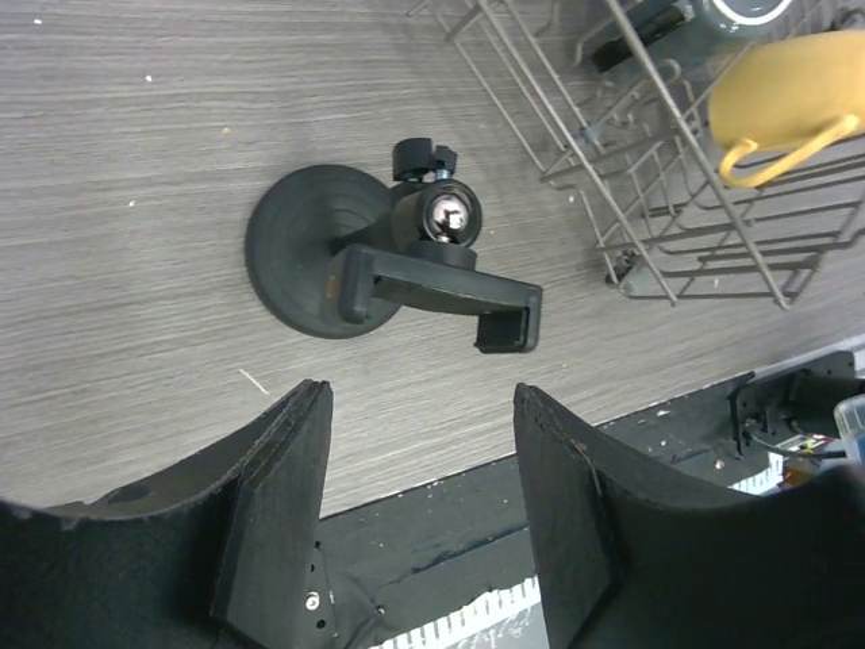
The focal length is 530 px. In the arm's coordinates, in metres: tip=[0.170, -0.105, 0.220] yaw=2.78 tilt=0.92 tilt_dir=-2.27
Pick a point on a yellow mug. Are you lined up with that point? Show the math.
Yellow mug: pixel (794, 93)
Spot straight below the gripper: (292, 346)
Error right in the image ≈ 0.327 m
Error up in the image ≈ 0.177 m
Image right, in the arm's axes = (cos(yaw), sin(yaw)) = (cos(2.78), sin(2.78)) = (-0.935, 0.354)
Image up, in the arm's axes = (-sin(yaw), cos(yaw)) = (-0.354, -0.935)
Move = error right * image right + error up * image up = 0.327 * (-0.935, 0.354) + 0.177 * (-0.354, -0.935) = (-0.368, -0.050) m
Goal = tip + move = (0.170, -0.105) + (-0.368, -0.050) = (-0.198, -0.155) m
Distance to move = sqrt((-0.368)^2 + (-0.050)^2) = 0.371 m
Lined up (within 0.02 m)? 0.371 >= 0.02, so no
